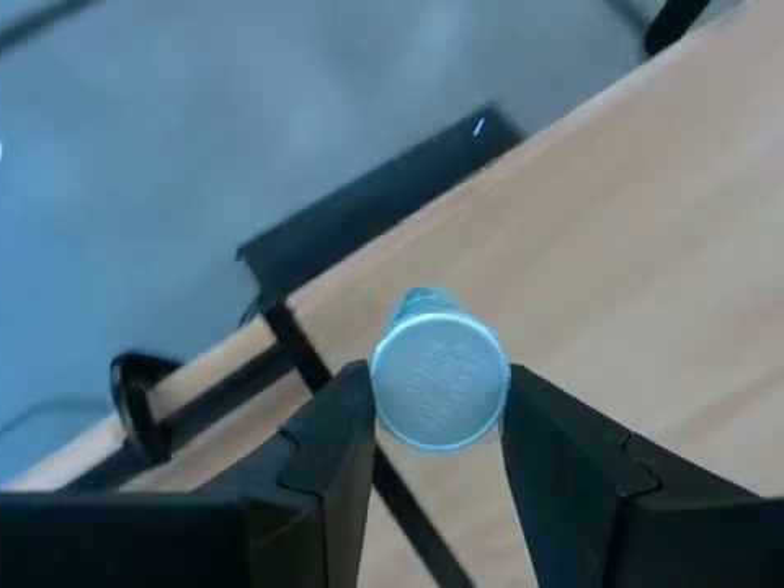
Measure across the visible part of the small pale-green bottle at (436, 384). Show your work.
True size: about 2.7 cm
Edges: (409, 445), (469, 314)
Apparent size = sqrt((469 - 409)^2 + (445 - 314)^2) = 144 px
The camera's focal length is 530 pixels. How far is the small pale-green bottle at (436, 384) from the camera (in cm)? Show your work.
Depth = focal length * true size / apparent size = 530 * 2.7 / 144 = 9.9 cm
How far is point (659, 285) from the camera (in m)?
0.240
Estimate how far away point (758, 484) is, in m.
0.221
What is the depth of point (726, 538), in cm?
4.4
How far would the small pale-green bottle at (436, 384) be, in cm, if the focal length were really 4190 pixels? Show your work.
Depth = focal length * true size / apparent size = 4190 * 2.7 / 144 = 78.6 cm
